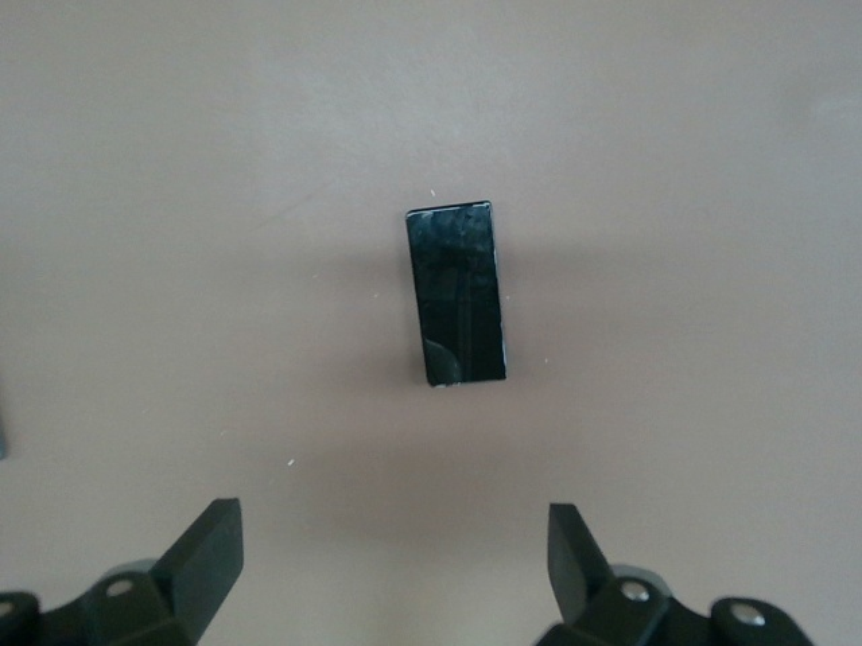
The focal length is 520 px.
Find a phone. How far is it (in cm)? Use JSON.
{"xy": [454, 292], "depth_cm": 45.0}
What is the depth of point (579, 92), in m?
0.42
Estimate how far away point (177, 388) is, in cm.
47.9
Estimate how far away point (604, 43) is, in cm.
40.8
